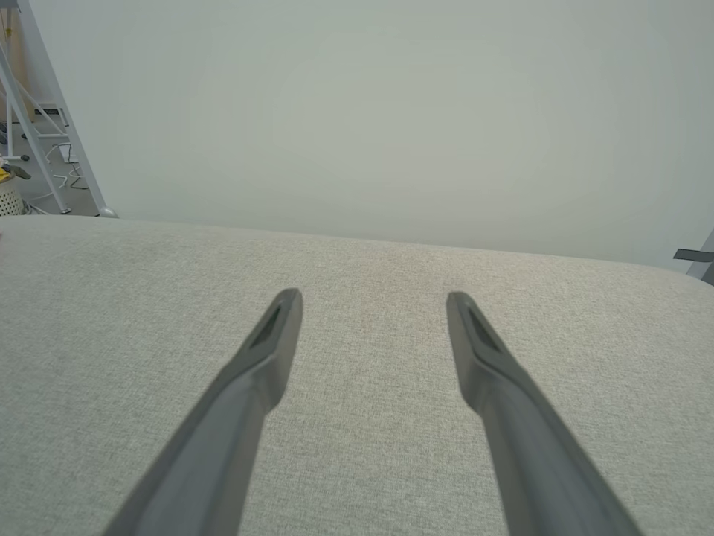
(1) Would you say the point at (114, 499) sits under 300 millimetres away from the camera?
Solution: yes
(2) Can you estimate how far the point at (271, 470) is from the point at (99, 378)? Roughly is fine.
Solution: approximately 158 millimetres
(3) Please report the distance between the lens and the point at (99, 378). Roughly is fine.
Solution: approximately 274 millimetres
